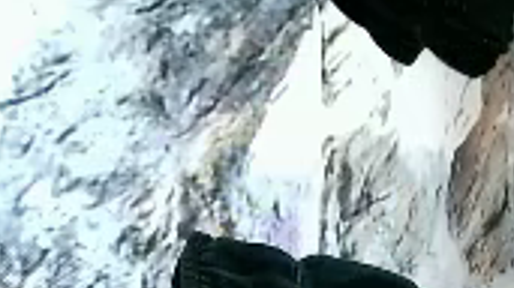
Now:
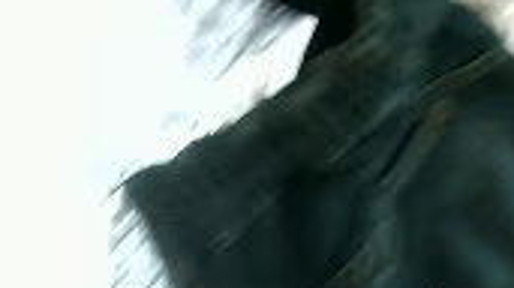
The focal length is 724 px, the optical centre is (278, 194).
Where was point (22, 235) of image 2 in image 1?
out of view
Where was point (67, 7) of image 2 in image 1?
out of view
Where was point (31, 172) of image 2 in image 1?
out of view
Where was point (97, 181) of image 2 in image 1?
out of view
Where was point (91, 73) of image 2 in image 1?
out of view
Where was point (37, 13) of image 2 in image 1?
out of view
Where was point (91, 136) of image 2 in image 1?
out of view
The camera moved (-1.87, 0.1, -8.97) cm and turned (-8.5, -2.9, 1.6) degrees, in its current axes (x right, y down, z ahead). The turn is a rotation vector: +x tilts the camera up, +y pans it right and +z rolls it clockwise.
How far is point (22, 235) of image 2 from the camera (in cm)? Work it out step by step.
Same point in image 1: out of view, so can't triangulate
Depth ≈ 32.8 cm
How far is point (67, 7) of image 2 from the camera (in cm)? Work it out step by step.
Same point in image 1: out of view, so can't triangulate
Depth ≈ 32.3 cm
